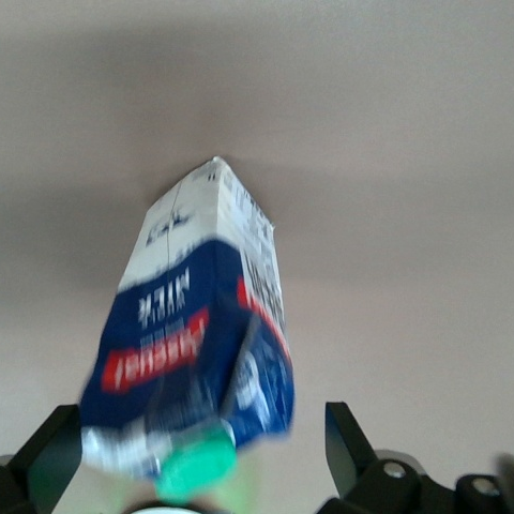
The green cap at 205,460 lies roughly 1.9 centimetres from the fingertips.
